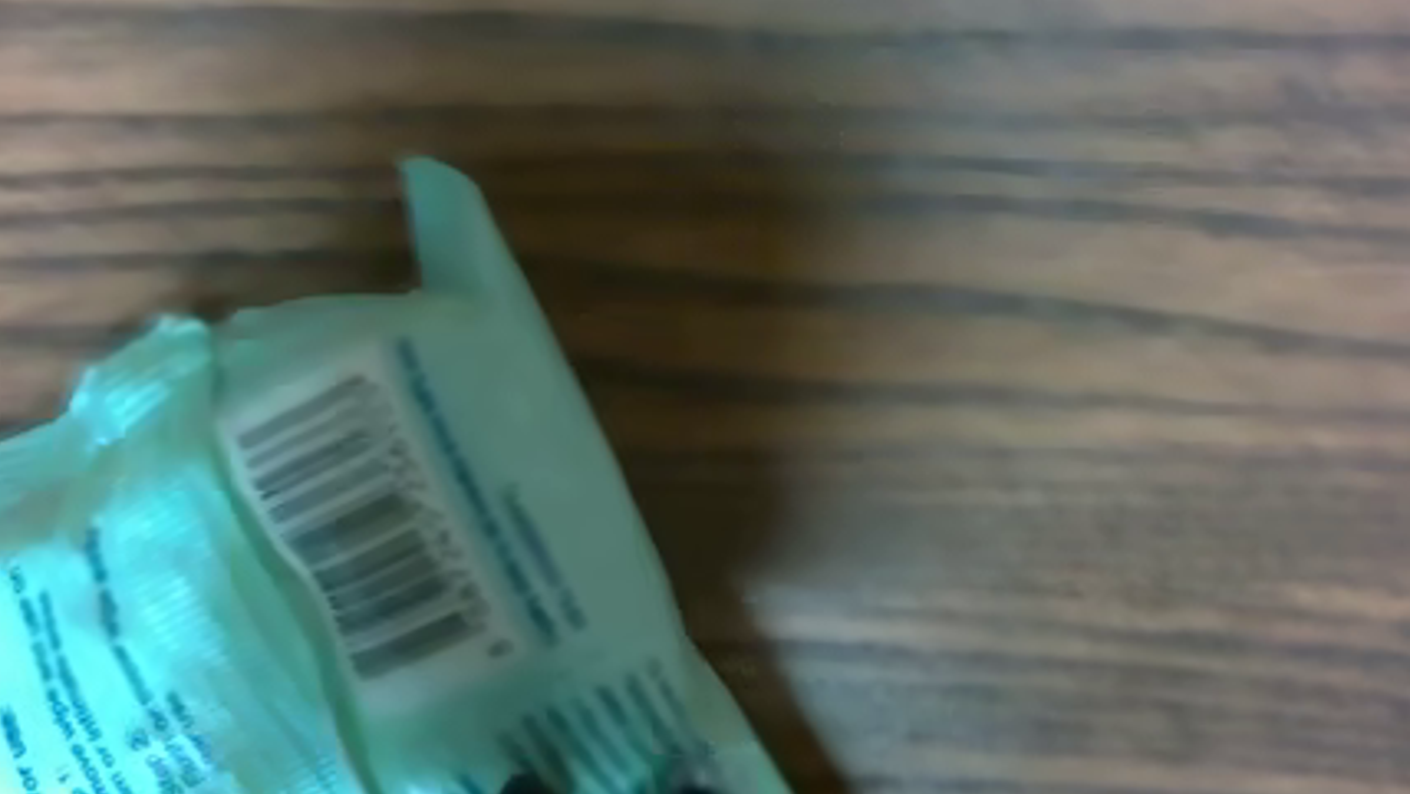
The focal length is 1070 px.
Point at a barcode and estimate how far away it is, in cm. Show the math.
Position in the image: (334, 469)
Opposite edges: (299, 402), (424, 657)
Apparent size = sqrt((424 - 299)**2 + (657 - 402)**2) = 284 px
Actual size ~ 2.4 cm
Depth = focal length * actual size / apparent size = 1070 * 2.4 / 284 = 9.0 cm
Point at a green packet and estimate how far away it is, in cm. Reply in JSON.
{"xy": [268, 604], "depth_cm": 9.0}
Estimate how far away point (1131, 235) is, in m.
0.10
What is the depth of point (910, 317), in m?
0.10
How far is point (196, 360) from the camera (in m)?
0.10
